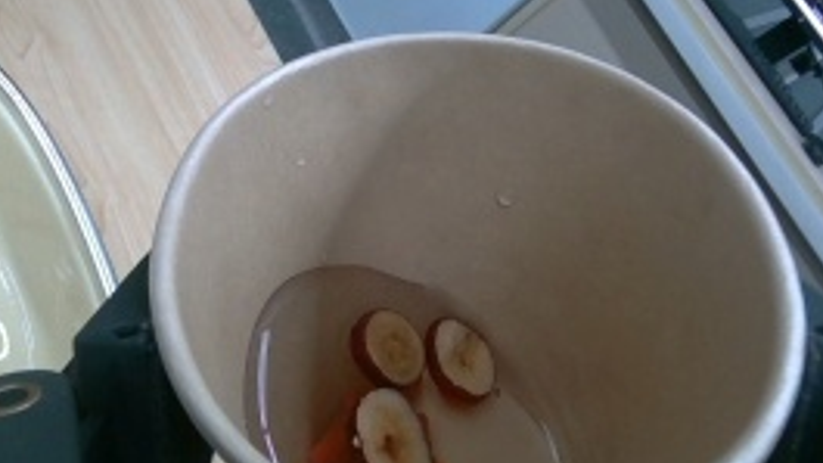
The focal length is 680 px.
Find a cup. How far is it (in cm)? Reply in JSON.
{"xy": [538, 184], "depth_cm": 11.2}
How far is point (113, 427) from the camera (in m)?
0.071
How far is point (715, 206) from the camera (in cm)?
8.3
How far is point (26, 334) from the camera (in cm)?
15.6
